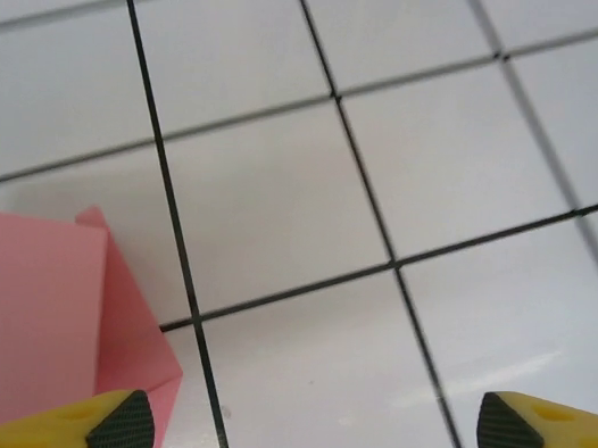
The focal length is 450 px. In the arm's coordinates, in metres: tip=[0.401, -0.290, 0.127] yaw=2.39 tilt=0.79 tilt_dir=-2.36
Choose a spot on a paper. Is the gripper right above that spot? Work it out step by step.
Paper: at (39, 315)
Going straight down, the gripper lands at: (303, 405)
Error right in the image: about -0.118 m
Error up in the image: about 0.037 m
Image right, in the arm's axes = (cos(yaw), sin(yaw)) = (cos(2.39), sin(2.39)) = (-0.731, 0.683)
Image up, in the arm's axes = (-sin(yaw), cos(yaw)) = (-0.683, -0.731)
Move = error right * image right + error up * image up = -0.118 * (-0.731, 0.683) + 0.037 * (-0.683, -0.731) = (0.061, -0.108) m
New position = tip + move = (0.401, -0.290) + (0.061, -0.108) = (0.462, -0.398) m
Length of the move = sqrt(0.061^2 + (-0.108)^2) = 0.124 m
Lined up (within 0.02 m)? 0.124 >= 0.02, so no
